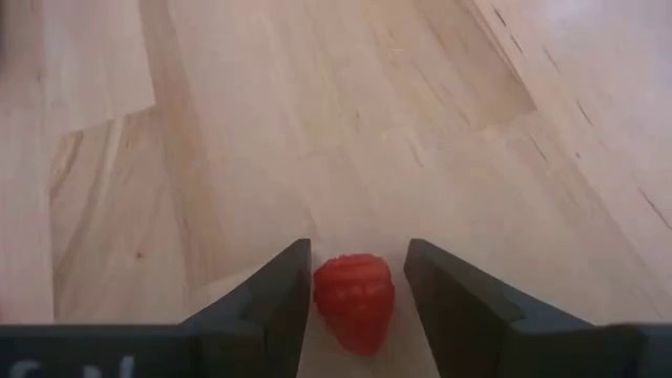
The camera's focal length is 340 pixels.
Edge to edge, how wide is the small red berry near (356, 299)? Maybe 0.022 m.
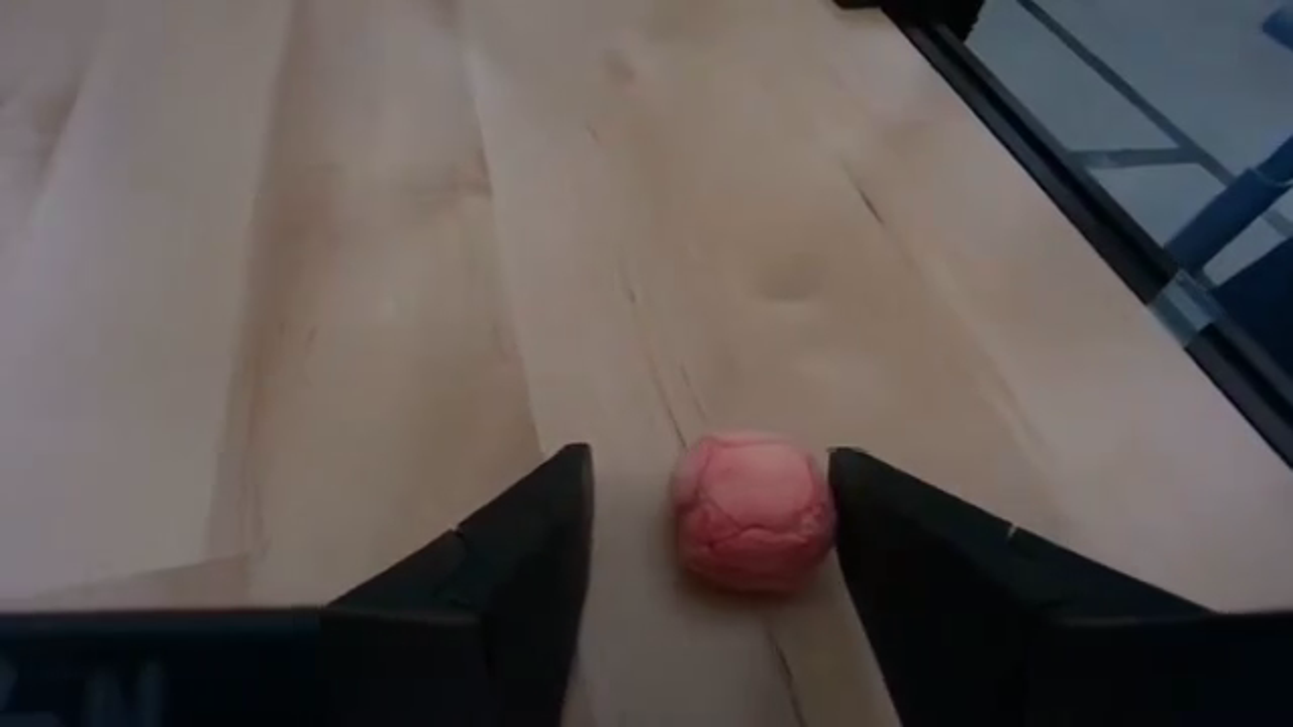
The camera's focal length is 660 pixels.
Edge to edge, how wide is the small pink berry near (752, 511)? Maybe 0.025 m.
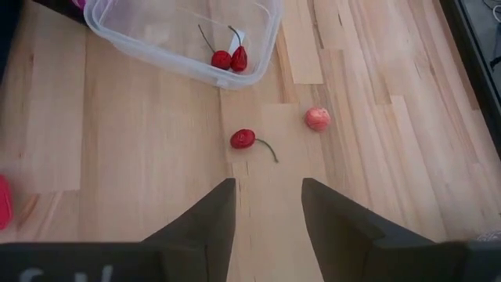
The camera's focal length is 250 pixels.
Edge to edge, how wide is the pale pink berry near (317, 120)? Maybe 0.028 m.
